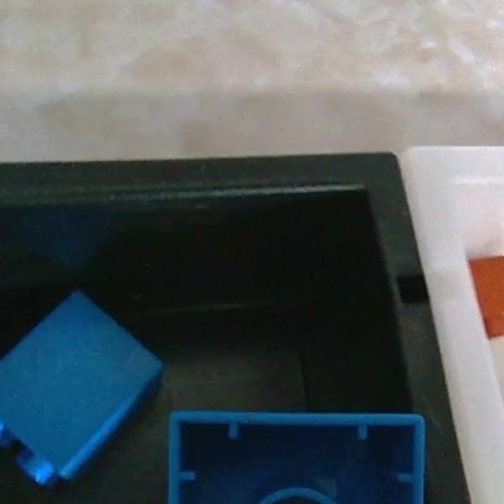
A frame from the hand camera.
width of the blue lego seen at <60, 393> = 4.2 cm
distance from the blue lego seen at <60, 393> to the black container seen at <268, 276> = 6.7 cm
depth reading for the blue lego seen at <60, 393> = 16.1 cm
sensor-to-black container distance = 18.7 cm
